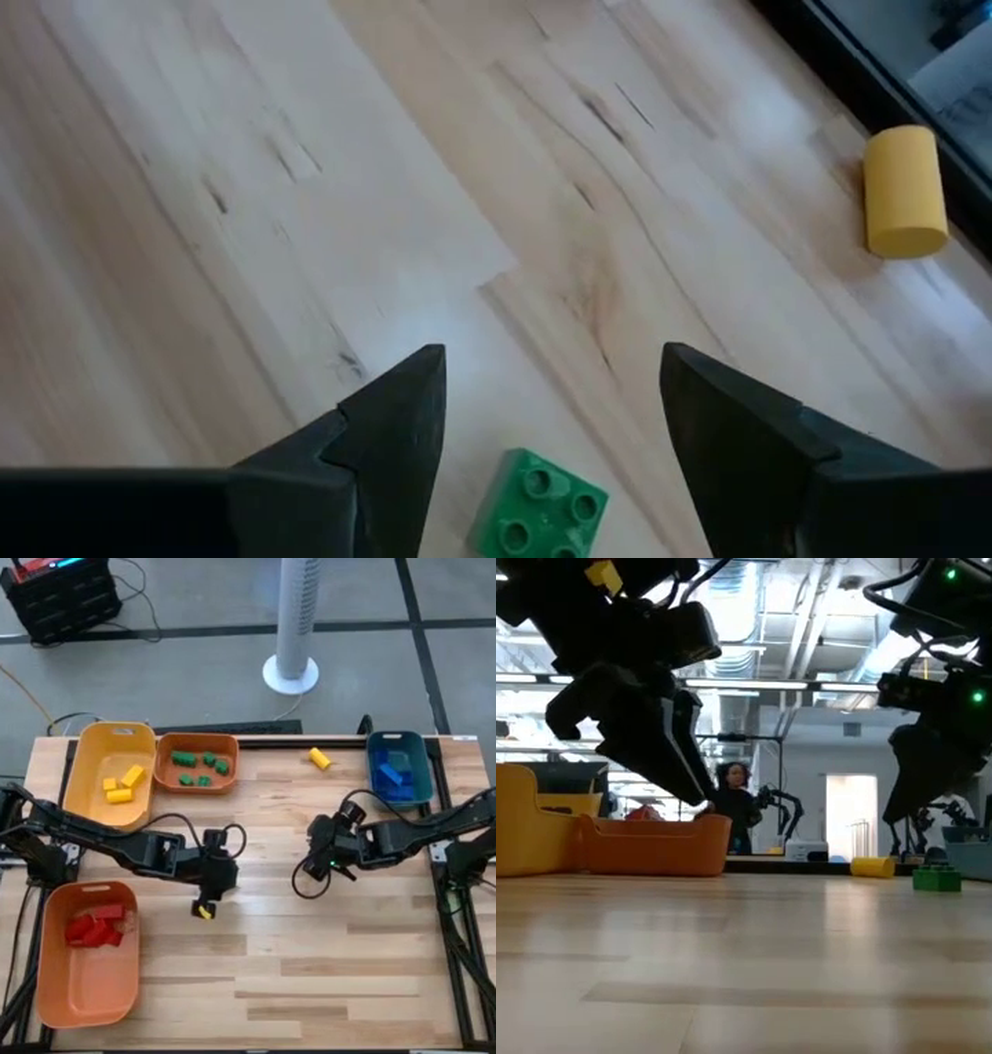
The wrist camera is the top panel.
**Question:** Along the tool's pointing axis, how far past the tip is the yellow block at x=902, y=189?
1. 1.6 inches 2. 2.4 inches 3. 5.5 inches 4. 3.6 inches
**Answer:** 3

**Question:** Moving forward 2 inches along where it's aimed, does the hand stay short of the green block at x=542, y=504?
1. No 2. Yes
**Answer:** 1

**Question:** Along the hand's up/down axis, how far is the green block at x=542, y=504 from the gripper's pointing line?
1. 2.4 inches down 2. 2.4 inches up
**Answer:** 1

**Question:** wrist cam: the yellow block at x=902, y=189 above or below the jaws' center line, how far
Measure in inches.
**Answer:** 0.5 inches up

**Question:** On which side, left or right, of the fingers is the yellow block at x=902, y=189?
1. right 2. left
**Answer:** 1

